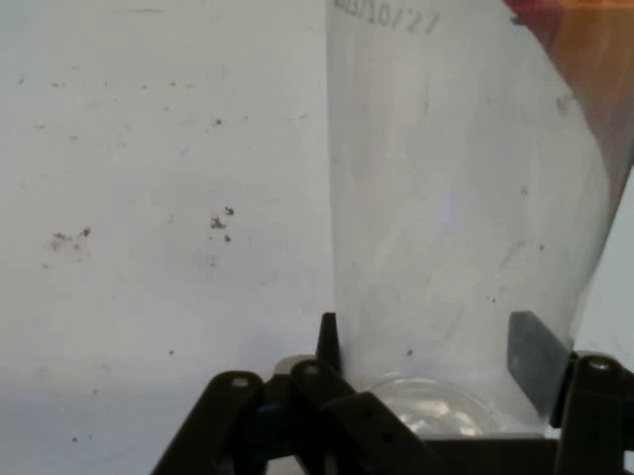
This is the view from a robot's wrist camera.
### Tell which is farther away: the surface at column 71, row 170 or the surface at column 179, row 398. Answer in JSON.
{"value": "surface at column 71, row 170"}

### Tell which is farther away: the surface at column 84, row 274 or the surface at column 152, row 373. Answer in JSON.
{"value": "surface at column 84, row 274"}

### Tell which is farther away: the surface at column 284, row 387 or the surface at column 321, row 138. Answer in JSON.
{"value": "surface at column 321, row 138"}

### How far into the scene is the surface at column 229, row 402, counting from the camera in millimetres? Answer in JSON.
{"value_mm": 122}

